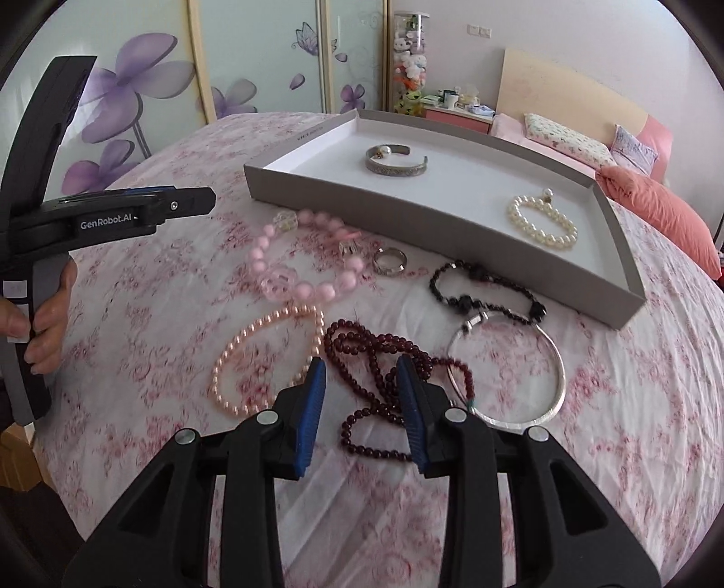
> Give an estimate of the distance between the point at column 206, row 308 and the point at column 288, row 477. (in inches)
4.9
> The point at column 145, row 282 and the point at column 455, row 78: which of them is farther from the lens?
point at column 455, row 78
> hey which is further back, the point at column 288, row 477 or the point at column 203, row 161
point at column 203, row 161
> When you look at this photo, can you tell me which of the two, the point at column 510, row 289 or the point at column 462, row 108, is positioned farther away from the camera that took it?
point at column 462, row 108
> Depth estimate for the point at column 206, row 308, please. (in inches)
6.0
